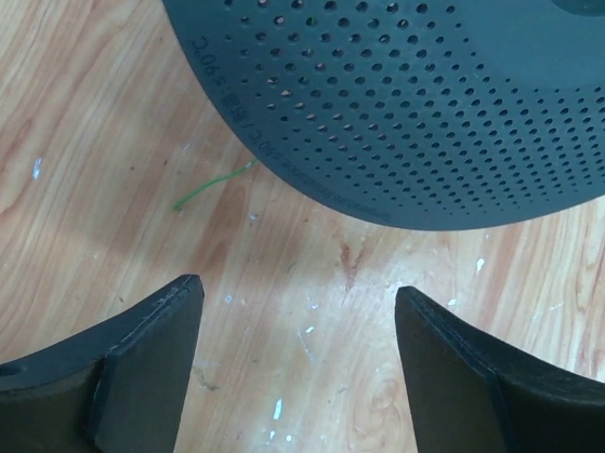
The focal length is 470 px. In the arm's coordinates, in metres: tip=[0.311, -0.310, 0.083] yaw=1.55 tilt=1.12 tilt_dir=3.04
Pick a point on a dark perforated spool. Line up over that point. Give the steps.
Dark perforated spool: pixel (516, 132)
Where the gripper would land: (273, 309)
Gap right in the picture ≈ 0.049 m
Gap up in the picture ≈ 0.038 m
Picture right, in the arm's axes = (cos(yaw), sin(yaw)) = (cos(1.55), sin(1.55)) = (0.021, 1.000)
Picture up, in the arm's axes = (-sin(yaw), cos(yaw)) = (-1.000, 0.021)
Move = gap right · picture right + gap up · picture up = 0.049 · (0.021, 1.000) + 0.038 · (-1.000, 0.021) = (-0.037, 0.050) m
New position = tip + move = (0.311, -0.310) + (-0.037, 0.050) = (0.274, -0.260) m
Length of the move = √((-0.037)² + 0.050²) = 0.062 m
Lined up already (within 0.02 m)? 0.062 ≥ 0.02, so no
